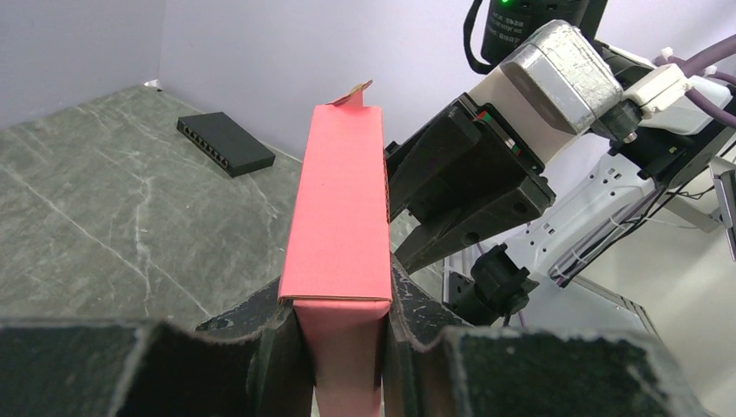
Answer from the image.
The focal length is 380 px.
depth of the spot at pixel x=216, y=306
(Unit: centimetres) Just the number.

46.1

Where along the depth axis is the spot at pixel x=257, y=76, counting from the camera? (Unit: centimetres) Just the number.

77.5

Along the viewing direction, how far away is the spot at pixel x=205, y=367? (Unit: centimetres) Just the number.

4.5

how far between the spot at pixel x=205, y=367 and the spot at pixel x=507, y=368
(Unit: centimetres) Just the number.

3.5

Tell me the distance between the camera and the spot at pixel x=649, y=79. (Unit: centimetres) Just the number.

15.3

